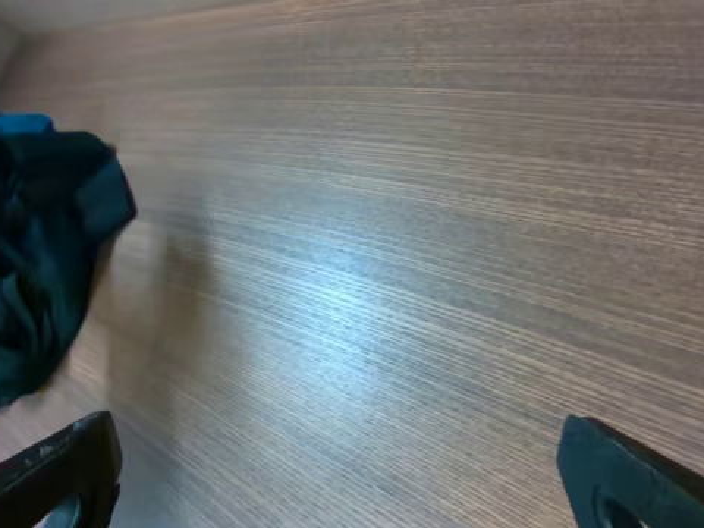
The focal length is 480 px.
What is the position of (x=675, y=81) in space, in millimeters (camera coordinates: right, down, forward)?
(163, -92, 237)

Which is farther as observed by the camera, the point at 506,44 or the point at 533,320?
the point at 506,44

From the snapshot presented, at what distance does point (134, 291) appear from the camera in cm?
39.6

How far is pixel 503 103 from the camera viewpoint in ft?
0.928

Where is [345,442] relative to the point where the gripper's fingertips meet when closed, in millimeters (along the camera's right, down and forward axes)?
(-3, 62, 163)

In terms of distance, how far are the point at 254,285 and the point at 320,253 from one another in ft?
0.182

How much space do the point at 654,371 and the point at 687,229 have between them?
6.6 cm

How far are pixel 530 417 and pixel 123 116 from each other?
0.498 metres

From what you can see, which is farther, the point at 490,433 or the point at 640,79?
the point at 640,79

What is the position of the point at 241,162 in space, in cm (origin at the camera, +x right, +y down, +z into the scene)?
(-9.0, -8.3, 38.6)

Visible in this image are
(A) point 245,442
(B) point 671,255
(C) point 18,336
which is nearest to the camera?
(B) point 671,255

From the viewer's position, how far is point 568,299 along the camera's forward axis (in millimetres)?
227

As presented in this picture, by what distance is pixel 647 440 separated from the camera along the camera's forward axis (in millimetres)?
193

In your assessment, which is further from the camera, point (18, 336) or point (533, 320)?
point (18, 336)

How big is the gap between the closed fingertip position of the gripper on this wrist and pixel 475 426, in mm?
152

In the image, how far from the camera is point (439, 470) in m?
0.229

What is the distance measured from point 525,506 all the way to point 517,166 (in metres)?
0.171

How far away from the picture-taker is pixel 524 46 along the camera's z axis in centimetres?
29.0

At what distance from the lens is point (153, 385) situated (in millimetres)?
346

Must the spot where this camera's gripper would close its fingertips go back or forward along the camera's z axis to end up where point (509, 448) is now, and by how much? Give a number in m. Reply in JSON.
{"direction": "forward", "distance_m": 0.122}

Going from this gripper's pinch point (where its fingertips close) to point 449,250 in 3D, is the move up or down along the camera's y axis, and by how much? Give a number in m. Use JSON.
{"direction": "up", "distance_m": 0.042}

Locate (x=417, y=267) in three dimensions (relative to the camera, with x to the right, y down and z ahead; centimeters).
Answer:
(3.7, 0.2, 27.3)

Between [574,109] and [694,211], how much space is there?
8.3 cm

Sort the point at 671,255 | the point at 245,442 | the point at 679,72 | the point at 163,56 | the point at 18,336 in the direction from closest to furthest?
the point at 671,255, the point at 679,72, the point at 245,442, the point at 18,336, the point at 163,56

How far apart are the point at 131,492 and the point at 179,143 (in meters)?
0.293

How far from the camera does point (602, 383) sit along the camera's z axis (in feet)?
0.684

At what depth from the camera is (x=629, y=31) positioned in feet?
0.850
